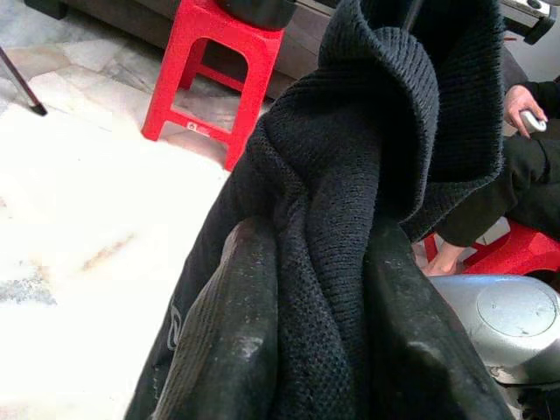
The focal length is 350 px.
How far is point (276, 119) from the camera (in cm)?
9.3
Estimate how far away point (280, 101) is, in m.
0.09
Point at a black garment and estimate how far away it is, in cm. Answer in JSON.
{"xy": [523, 194], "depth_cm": 88.3}
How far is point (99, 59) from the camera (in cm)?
123.7
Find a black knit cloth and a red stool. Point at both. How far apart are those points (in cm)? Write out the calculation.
Black knit cloth: at (413, 144), depth ≈ 7.4 cm
Red stool: at (201, 21), depth ≈ 92.1 cm
Difference in the image plane ≈ 53.3 cm
Depth difference = 92.1 − 7.4 = 84.7 cm
Distance = √(difference in the image plane² + depth difference²) = √(53.3² + 84.7²) = 100.1 cm
